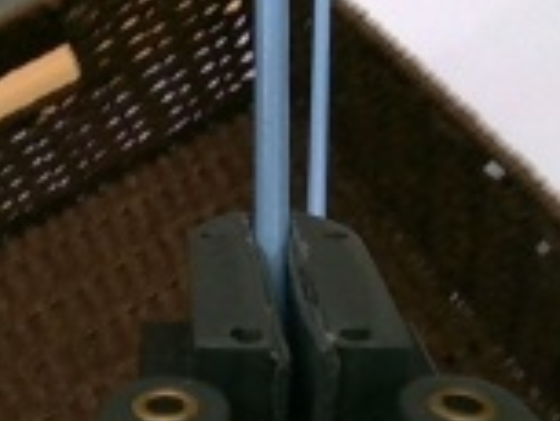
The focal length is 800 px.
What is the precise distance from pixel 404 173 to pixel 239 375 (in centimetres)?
26.1

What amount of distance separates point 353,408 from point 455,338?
273 mm

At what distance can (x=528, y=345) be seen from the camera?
0.311 metres

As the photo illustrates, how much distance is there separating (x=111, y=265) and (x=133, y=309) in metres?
0.029

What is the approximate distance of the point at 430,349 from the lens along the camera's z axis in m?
0.342

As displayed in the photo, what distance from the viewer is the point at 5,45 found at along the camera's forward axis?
1.114 feet

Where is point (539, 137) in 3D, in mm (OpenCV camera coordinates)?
(126, -35, 408)

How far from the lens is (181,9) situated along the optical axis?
1.232ft

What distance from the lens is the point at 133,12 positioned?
36.3 cm

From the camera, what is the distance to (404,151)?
0.320m

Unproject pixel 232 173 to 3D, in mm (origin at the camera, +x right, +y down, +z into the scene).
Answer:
(-26, -19, 413)

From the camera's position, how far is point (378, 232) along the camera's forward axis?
37.9 centimetres

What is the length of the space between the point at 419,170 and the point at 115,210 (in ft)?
0.553

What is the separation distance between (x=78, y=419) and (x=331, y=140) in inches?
7.05

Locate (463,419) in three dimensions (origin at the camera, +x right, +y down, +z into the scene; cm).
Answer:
(1.6, 1.8, 7.2)

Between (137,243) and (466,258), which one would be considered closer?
(466,258)

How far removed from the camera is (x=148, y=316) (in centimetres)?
37.0

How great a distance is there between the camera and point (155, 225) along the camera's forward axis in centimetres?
40.0

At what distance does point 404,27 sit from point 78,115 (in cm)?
19.3
